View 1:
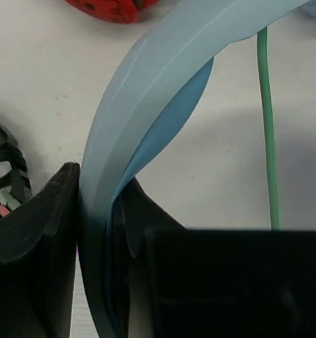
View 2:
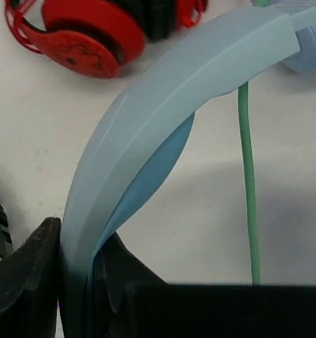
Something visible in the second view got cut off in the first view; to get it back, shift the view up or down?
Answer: Up
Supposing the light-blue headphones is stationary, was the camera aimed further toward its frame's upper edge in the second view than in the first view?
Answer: Yes
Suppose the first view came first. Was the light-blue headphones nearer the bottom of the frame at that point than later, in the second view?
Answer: No
